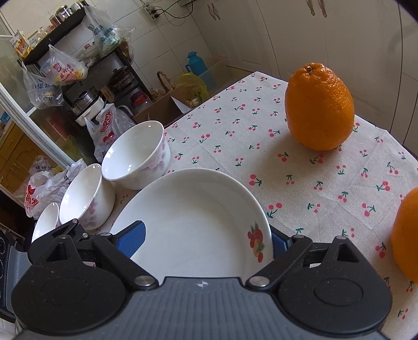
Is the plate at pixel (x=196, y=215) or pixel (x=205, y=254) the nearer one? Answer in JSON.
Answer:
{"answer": "pixel (x=205, y=254)"}
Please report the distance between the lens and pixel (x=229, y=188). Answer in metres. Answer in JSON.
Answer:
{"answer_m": 0.15}
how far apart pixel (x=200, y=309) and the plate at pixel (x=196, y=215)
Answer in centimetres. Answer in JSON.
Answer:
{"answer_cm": 13}
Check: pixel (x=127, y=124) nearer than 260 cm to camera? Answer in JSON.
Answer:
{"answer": true}
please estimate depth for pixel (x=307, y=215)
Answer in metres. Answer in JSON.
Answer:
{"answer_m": 0.16}
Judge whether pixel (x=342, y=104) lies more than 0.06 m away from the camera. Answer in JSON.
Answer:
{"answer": true}
